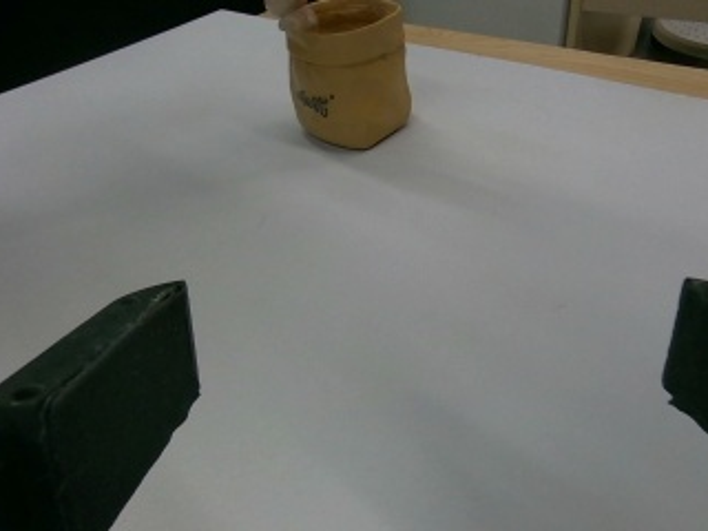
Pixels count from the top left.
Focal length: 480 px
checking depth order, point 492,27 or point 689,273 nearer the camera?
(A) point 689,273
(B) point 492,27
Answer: (A)
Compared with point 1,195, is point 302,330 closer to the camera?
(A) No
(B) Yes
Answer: (B)
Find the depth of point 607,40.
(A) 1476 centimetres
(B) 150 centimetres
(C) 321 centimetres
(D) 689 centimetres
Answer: (B)
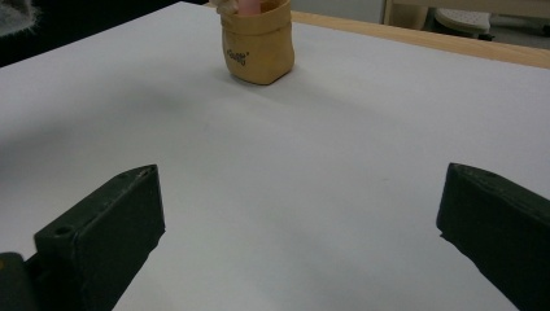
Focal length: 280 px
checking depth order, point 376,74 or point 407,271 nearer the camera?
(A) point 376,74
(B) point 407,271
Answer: (B)
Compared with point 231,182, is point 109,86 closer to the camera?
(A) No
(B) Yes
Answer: (A)
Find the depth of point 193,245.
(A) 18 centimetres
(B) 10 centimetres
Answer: (A)
